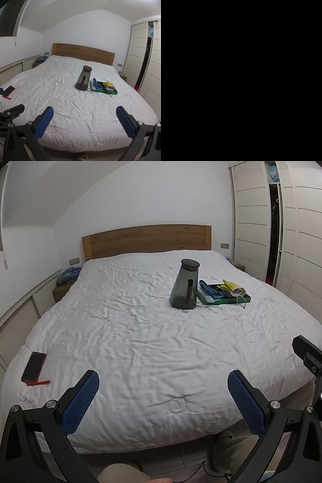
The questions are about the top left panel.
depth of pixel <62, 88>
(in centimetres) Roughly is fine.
78
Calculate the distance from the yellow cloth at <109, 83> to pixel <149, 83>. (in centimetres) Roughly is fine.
135
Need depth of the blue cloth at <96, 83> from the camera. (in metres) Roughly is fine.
0.91
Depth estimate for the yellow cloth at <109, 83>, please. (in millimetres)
898
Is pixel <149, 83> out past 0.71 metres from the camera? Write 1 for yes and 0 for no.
1
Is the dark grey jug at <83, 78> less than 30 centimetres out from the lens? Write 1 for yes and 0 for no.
0
